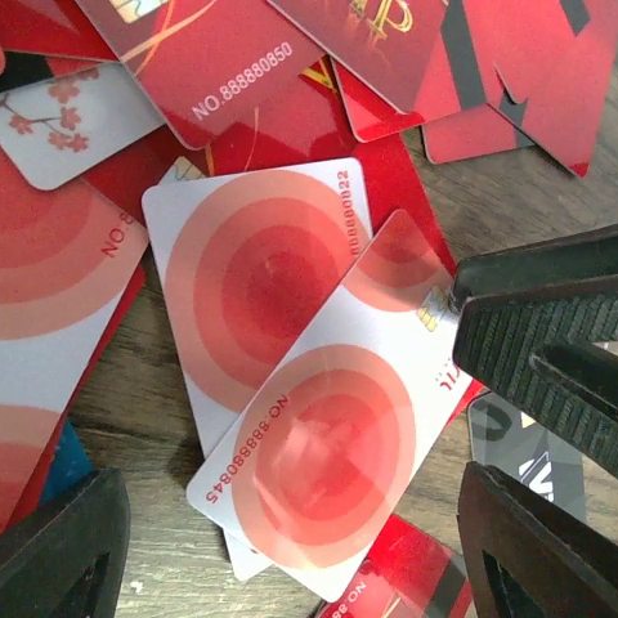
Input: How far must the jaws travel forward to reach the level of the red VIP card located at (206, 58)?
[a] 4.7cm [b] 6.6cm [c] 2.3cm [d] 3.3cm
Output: [d] 3.3cm
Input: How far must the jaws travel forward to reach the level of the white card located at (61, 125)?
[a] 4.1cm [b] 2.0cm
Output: [b] 2.0cm
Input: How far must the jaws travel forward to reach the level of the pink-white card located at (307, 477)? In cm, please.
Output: 1.9cm
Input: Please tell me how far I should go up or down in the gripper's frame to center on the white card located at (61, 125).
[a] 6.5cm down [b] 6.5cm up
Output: [b] 6.5cm up
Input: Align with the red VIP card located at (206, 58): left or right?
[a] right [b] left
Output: [b] left
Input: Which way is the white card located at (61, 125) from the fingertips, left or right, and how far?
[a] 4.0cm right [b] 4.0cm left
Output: [b] 4.0cm left
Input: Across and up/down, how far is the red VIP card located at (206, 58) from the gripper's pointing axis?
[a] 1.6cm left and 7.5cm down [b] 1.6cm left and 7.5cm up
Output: [b] 1.6cm left and 7.5cm up
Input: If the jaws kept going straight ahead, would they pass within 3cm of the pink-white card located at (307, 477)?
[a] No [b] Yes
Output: [b] Yes
